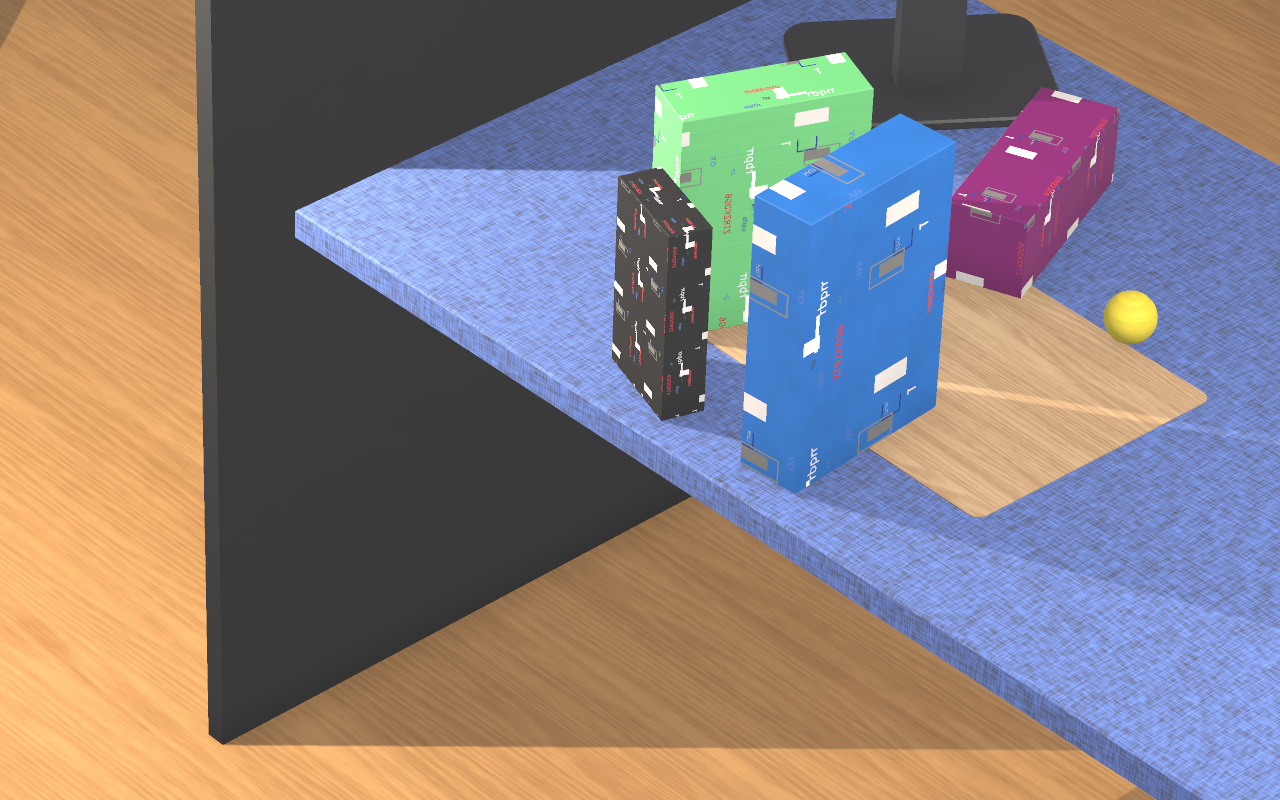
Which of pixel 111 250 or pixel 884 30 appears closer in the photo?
pixel 884 30

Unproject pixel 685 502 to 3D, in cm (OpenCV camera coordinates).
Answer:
(4.3, 9.7, 506.2)

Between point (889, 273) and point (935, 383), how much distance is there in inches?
5.87

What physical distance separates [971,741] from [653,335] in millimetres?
828

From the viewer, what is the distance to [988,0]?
5.839 metres

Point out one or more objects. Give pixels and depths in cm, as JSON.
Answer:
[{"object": "ball", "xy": [1130, 317], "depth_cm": 419.1}, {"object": "box", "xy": [661, 293], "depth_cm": 405.5}]

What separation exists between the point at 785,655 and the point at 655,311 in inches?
33.95

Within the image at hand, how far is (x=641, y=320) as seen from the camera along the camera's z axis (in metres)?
4.105

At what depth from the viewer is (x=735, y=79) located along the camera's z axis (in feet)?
13.596

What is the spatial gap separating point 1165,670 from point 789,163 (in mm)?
538

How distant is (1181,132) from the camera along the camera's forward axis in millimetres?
4482

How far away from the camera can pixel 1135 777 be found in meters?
3.809

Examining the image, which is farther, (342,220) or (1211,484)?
(342,220)

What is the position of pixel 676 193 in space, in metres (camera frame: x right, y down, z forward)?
(0.028, -0.157, 4.065)

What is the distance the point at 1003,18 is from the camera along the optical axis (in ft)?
15.107

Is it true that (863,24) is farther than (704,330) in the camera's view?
Yes

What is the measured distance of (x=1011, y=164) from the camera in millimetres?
4296

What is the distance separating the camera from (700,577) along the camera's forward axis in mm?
4966
